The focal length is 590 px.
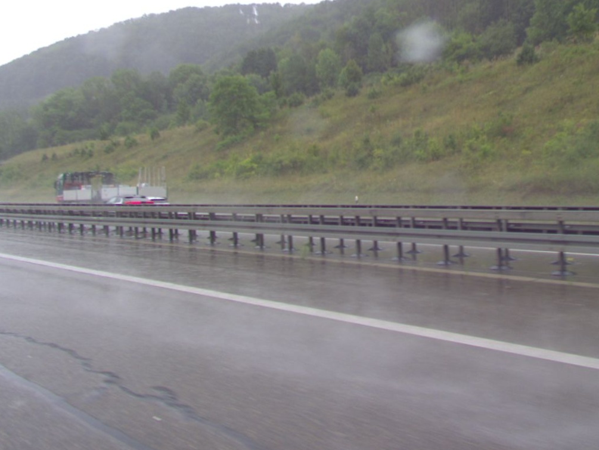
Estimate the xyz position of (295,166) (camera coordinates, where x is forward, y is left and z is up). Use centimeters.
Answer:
(5895, 29, 565)

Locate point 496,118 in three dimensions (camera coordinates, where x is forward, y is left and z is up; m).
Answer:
(49.49, -17.08, 8.98)

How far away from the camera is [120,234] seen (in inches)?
980

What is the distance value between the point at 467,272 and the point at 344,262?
333 cm

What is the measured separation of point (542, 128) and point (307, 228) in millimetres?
34829

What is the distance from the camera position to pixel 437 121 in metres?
55.8

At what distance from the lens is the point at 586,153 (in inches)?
1415

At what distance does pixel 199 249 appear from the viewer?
18.7m

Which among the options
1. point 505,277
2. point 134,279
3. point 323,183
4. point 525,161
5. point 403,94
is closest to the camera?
point 505,277

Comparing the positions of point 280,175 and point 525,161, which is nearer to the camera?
point 525,161

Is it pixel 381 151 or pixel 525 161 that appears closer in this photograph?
pixel 525 161

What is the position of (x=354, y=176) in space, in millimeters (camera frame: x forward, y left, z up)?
(49640, -4702, 3960)

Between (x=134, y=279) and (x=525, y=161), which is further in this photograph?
(x=525, y=161)

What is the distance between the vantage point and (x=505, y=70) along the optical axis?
202 feet

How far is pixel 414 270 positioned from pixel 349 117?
61630mm

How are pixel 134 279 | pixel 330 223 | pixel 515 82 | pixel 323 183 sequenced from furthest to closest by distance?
pixel 515 82, pixel 323 183, pixel 330 223, pixel 134 279

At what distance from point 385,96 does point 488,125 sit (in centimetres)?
2673

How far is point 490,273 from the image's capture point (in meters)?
11.0

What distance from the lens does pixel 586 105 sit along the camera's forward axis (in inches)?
1723

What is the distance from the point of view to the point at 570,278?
9936 mm

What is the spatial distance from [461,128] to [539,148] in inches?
447

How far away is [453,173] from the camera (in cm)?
4180

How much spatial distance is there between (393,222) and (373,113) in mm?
53555
